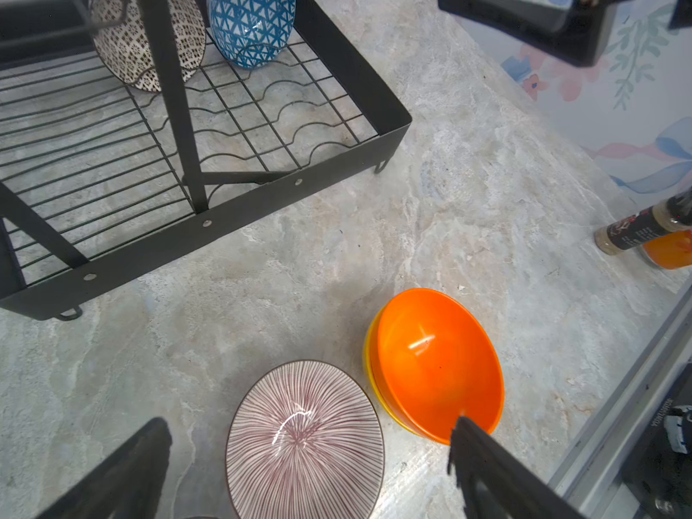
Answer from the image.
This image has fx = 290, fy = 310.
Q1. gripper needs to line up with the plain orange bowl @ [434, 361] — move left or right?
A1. Right.

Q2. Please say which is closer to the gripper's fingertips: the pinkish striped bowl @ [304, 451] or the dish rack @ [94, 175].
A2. The pinkish striped bowl.

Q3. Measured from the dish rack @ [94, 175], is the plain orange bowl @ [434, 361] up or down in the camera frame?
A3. Down.

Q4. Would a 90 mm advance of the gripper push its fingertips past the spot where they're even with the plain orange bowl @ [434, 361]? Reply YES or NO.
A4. NO.

